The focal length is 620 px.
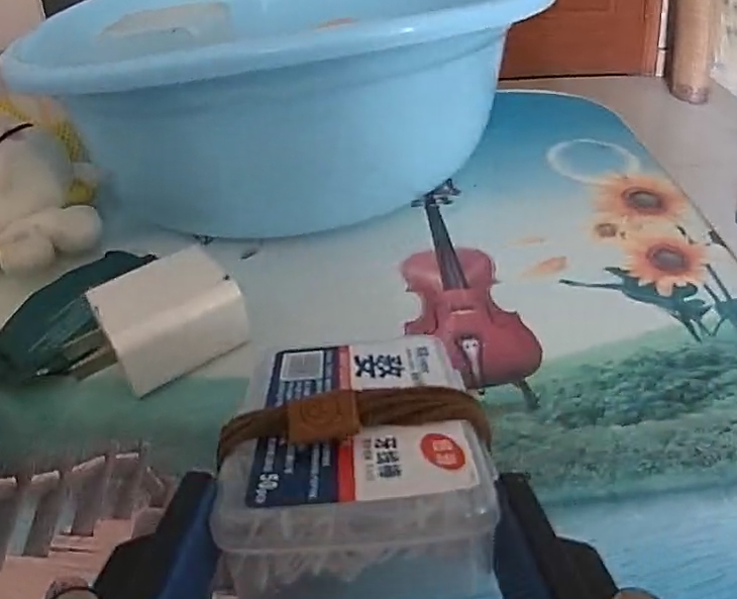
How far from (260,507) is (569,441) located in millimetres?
99

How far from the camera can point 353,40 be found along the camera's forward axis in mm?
164

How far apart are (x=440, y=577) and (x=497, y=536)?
0.01 m

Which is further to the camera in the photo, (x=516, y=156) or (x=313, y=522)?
(x=516, y=156)

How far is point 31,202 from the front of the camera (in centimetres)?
25.6

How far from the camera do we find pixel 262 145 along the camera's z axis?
20.4 centimetres

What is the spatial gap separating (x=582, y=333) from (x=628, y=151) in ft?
0.50

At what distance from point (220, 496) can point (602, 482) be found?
103 millimetres

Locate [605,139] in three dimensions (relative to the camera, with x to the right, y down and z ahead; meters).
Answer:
(0.129, -0.087, 0.312)

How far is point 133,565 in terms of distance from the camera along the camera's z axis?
80mm

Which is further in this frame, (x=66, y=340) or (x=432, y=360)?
(x=66, y=340)

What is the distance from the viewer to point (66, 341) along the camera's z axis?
7.97 inches

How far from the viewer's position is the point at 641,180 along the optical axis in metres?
0.28

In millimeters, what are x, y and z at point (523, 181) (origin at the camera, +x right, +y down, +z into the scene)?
(73, -56, 282)

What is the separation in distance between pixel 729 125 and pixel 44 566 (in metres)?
1.86

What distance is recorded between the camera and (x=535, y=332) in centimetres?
20.2

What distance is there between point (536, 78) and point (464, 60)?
68.72 inches

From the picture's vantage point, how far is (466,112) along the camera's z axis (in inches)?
9.44

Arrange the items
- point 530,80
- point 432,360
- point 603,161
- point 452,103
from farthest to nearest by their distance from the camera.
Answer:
point 530,80 → point 603,161 → point 452,103 → point 432,360

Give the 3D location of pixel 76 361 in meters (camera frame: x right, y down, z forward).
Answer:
(-0.102, 0.021, 0.200)

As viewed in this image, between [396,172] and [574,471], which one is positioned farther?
[396,172]

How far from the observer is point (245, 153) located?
206 mm

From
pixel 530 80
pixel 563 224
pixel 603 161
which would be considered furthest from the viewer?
pixel 530 80
